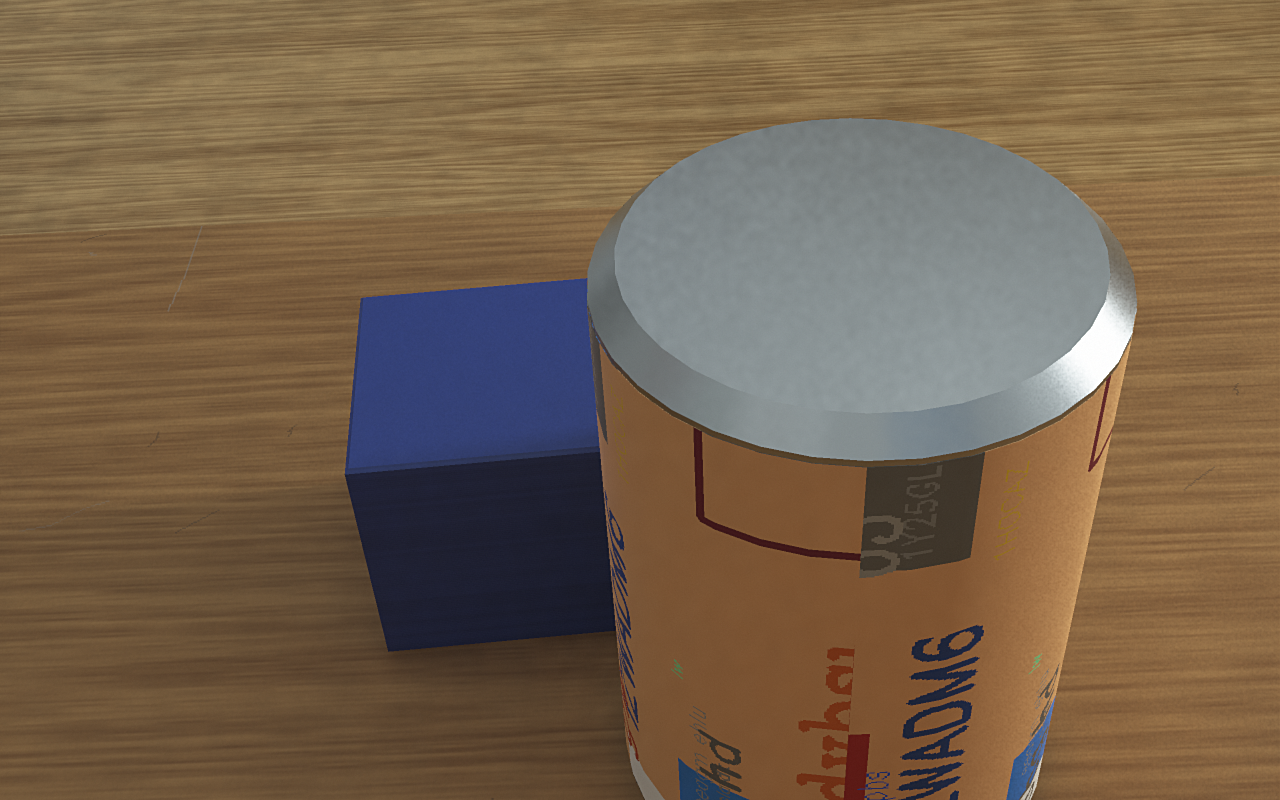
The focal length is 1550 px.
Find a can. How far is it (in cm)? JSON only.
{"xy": [850, 459], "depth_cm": 18.4}
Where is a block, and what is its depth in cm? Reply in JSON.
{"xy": [479, 465], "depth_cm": 26.9}
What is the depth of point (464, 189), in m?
1.64
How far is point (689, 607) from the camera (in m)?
0.22
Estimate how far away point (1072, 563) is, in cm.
21.8
